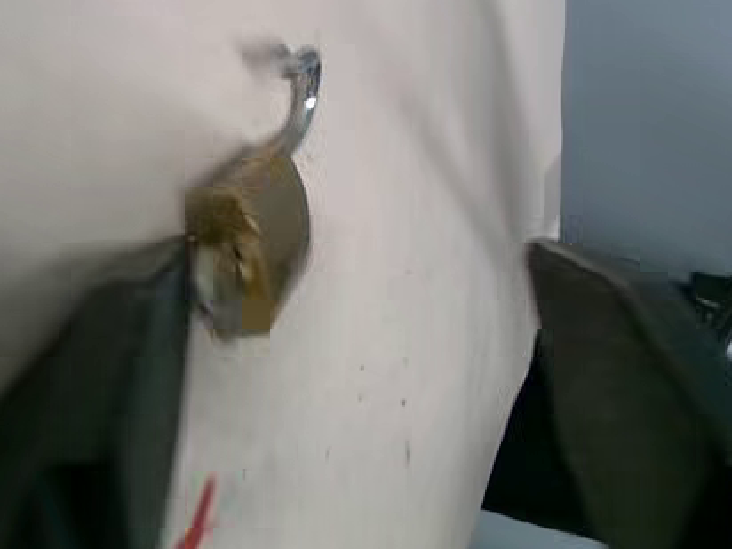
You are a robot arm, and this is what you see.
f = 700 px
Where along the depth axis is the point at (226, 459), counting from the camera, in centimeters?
10.9 centimeters.

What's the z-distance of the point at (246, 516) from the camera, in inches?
4.5 inches.

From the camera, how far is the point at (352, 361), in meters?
0.156 meters.

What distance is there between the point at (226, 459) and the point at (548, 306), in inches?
2.1 inches.

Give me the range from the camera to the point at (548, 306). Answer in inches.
4.0 inches.

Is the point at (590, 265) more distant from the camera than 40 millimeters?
Yes.

